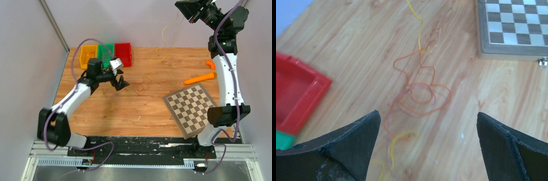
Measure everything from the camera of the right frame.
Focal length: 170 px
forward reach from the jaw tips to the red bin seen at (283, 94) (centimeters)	14.5
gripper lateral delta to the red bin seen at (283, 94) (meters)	left 0.308
